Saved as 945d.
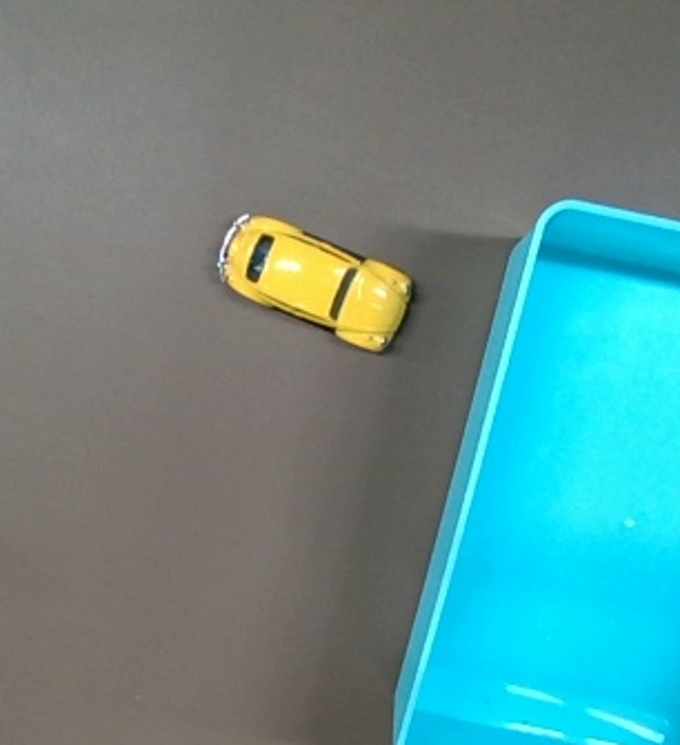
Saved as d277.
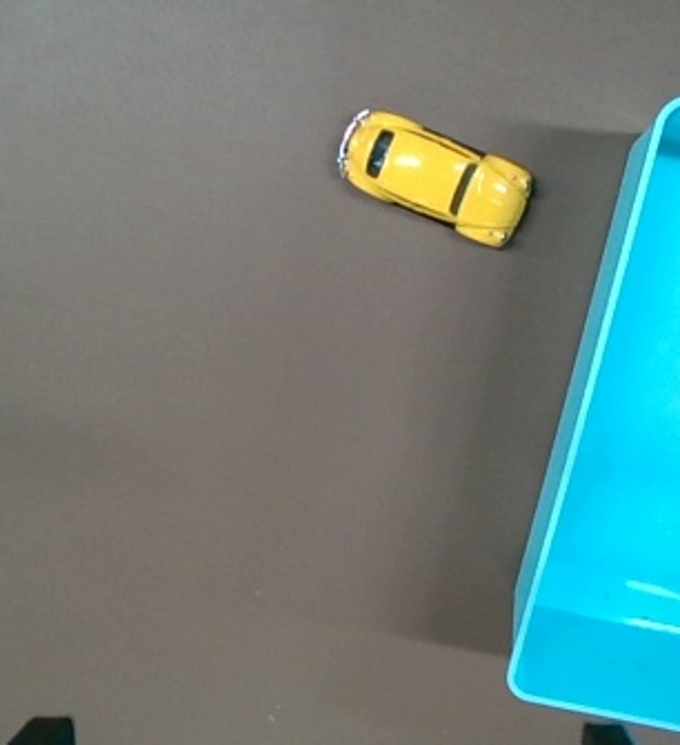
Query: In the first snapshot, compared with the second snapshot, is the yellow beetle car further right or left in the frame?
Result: left
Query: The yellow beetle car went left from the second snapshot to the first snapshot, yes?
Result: yes
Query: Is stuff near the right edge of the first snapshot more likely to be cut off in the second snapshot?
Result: yes
